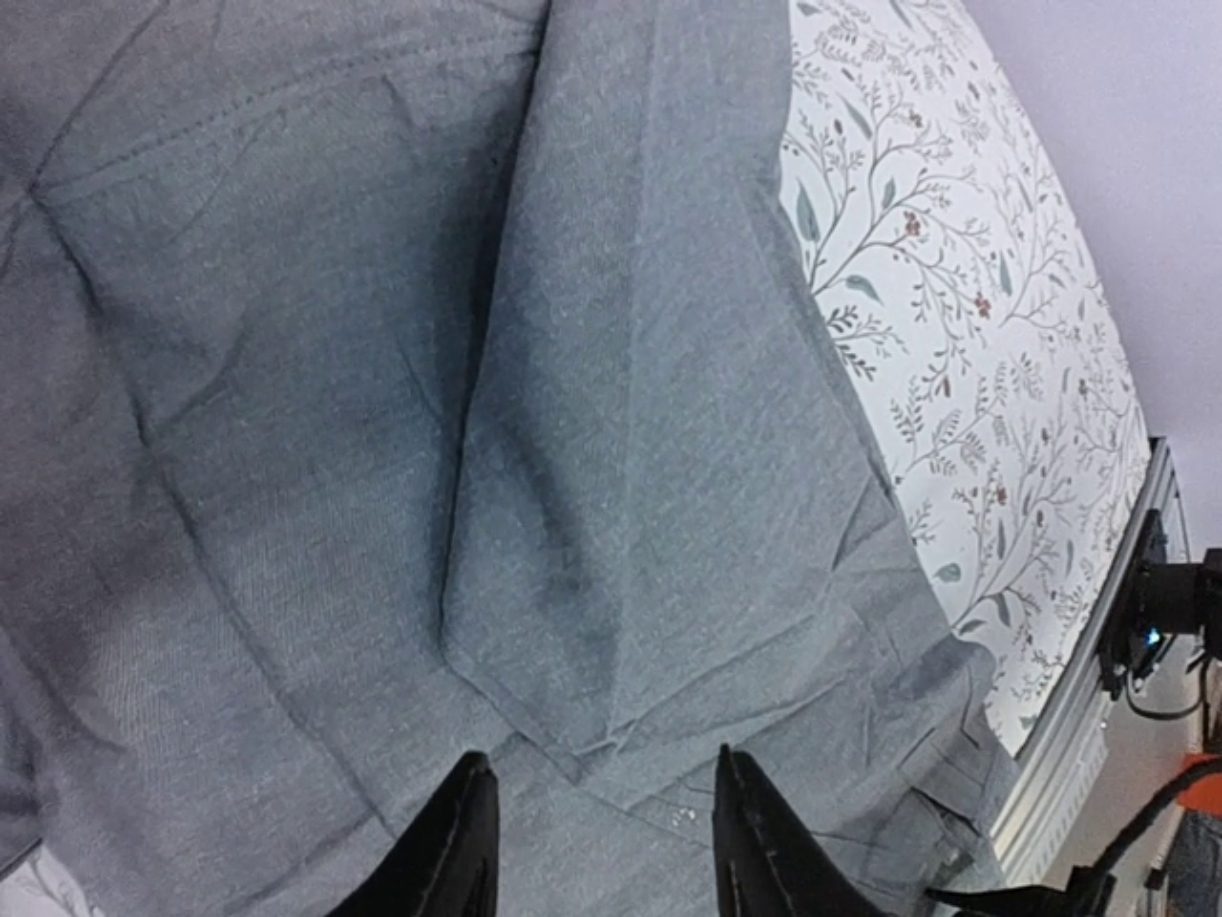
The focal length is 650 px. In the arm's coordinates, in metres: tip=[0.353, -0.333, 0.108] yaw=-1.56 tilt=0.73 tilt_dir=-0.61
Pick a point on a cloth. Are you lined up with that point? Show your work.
Cloth: pixel (434, 430)
Going straight down, the gripper lands at: (447, 662)
Error right in the image ~ -0.004 m
Error up in the image ~ 0.071 m
Image right, in the arm's axes = (cos(yaw), sin(yaw)) = (cos(-1.56), sin(-1.56)) = (0.011, -1.000)
Image up, in the arm's axes = (-sin(yaw), cos(yaw)) = (1.000, 0.011)
Move = error right * image right + error up * image up = -0.004 * (0.011, -1.000) + 0.071 * (1.000, 0.011) = (0.071, 0.005) m
Target = tip + move = (0.353, -0.333) + (0.071, 0.005) = (0.424, -0.328) m
Length of the move = sqrt(0.071**2 + 0.005**2) = 0.071 m
Lined up (within 0.02 m)? 0.071 >= 0.02, so no
